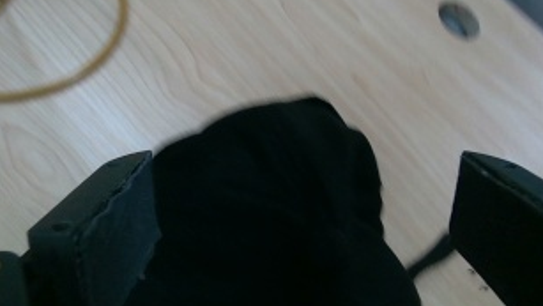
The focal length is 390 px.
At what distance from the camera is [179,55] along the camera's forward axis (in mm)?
286

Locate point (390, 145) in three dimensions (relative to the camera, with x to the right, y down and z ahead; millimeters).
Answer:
(95, -6, 307)

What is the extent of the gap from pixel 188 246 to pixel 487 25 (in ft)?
1.23

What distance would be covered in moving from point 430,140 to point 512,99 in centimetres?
11.4

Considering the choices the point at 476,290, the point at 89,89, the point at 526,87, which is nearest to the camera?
the point at 89,89

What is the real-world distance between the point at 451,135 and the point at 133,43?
0.27 metres

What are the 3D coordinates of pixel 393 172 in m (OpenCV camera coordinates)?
(0.095, 0.015, 0.298)

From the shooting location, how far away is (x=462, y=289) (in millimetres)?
276

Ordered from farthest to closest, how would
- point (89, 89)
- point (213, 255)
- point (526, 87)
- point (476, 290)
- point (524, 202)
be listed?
point (526, 87)
point (476, 290)
point (89, 89)
point (213, 255)
point (524, 202)

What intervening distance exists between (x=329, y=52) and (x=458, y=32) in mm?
152

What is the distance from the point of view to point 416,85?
1.112 ft

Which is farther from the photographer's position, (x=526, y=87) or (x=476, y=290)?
(x=526, y=87)

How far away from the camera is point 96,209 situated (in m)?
0.07

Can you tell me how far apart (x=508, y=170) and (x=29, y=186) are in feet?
0.79

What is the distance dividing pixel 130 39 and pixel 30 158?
0.352 feet

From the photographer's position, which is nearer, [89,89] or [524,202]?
[524,202]

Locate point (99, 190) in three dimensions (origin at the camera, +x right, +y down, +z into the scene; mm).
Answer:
(-35, 8, 79)

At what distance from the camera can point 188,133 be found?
26.4 centimetres

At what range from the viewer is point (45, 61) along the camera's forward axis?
0.26m

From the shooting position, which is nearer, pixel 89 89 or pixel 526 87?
pixel 89 89

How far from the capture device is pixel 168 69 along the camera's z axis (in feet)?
0.92

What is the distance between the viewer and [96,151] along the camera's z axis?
0.24m

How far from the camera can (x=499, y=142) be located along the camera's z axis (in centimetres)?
34.0
